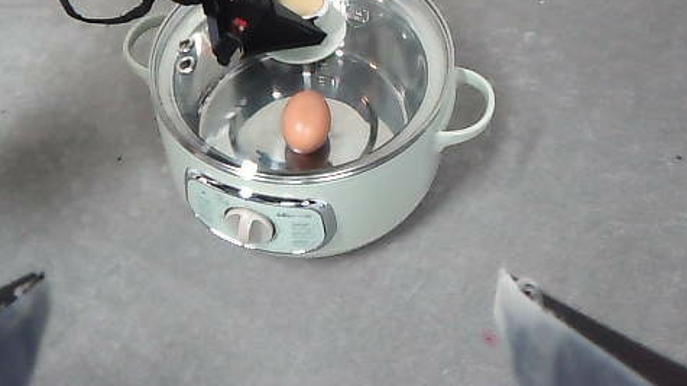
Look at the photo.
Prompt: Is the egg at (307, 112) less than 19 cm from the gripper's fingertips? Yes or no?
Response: no

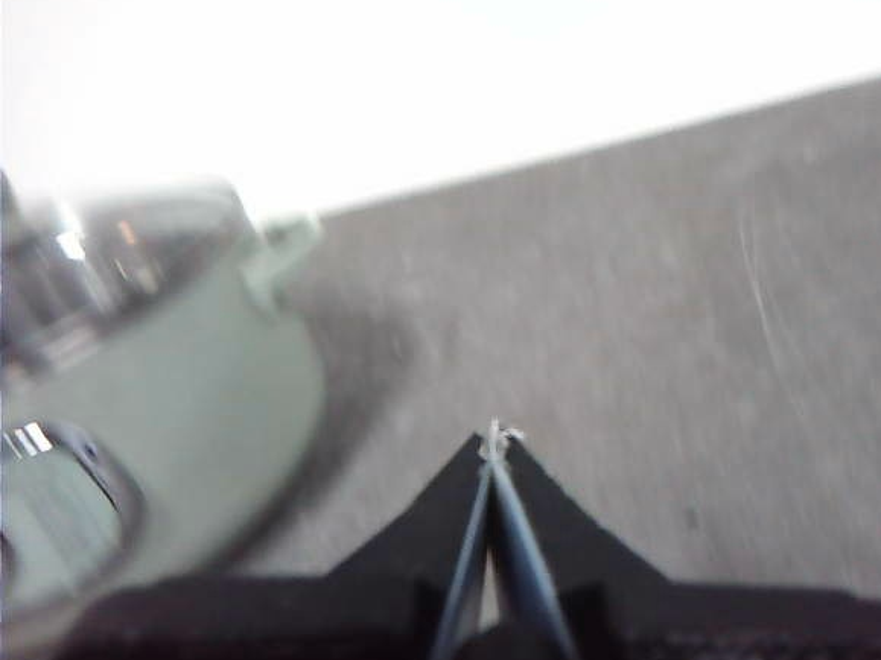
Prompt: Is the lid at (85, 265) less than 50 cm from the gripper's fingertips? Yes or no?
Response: yes

